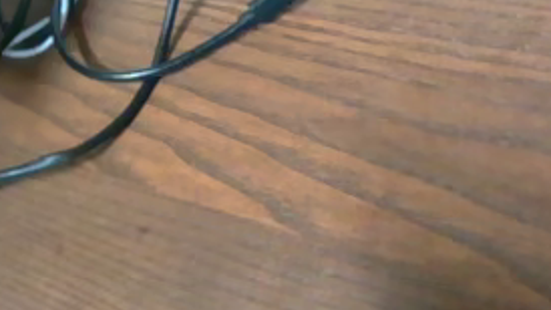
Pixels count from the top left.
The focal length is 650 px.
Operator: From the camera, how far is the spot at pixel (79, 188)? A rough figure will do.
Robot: Estimated at 272 mm.
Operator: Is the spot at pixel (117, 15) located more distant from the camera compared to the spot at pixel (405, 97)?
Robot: Yes.
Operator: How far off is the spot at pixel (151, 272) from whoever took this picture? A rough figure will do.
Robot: It's about 242 mm away.
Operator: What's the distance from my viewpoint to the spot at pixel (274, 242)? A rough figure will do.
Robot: The camera is 232 mm from the spot at pixel (274, 242).
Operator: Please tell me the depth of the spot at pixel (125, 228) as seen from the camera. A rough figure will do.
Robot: Somewhere near 255 mm.
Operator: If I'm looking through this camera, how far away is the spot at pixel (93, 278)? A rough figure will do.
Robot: 248 mm or so.
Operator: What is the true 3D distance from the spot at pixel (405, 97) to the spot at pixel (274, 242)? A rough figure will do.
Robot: Somewhere around 72 mm.
